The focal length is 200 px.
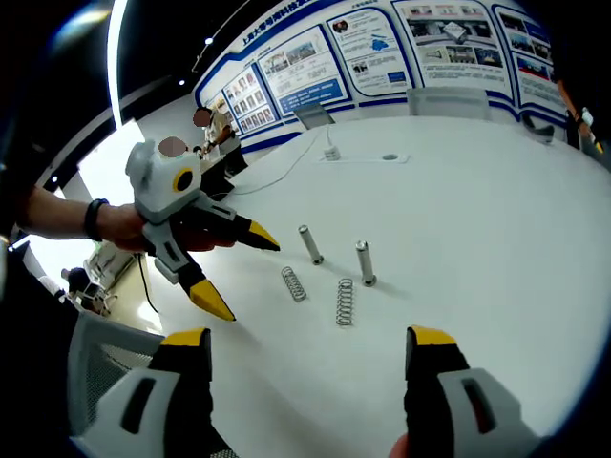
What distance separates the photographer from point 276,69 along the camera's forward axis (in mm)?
1978

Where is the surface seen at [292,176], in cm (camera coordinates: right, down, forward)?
(-4.9, -17.4, 55.8)

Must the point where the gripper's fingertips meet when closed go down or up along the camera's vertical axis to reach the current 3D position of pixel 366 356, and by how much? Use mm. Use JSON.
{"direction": "down", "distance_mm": 46}

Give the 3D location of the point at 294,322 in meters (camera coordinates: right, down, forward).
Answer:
(-0.017, 0.095, 0.206)

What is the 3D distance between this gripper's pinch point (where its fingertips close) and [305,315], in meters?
0.088

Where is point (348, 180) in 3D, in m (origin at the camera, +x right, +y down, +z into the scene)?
(0.084, -0.119, 0.414)

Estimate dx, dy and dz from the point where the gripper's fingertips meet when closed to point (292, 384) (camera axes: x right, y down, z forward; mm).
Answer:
(-20, 77, 26)

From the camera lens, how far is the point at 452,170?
0.316 meters

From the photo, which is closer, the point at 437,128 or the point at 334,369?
the point at 334,369

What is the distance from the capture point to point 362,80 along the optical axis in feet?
5.245

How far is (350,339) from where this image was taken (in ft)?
0.560

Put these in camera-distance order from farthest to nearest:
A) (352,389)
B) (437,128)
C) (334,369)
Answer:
(437,128) > (334,369) > (352,389)

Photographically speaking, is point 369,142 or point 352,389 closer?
point 352,389

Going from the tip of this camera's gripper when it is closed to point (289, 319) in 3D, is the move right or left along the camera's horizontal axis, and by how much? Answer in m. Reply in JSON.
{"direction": "left", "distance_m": 0.026}

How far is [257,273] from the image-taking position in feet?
0.956

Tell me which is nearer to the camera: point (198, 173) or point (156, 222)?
point (156, 222)

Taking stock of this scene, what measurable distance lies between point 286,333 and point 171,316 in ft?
0.795

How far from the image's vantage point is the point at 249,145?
347.2cm

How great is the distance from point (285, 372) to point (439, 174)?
16.11 inches

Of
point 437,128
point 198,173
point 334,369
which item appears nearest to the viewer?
point 334,369

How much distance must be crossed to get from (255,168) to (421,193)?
70.0cm

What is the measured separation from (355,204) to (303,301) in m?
0.193

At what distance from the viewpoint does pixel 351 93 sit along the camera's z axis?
1.782m

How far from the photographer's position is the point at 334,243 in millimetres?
282

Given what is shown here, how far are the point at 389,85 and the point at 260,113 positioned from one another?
2087 millimetres

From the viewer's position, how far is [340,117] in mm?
2111

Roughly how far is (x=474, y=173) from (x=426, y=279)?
11.14 inches
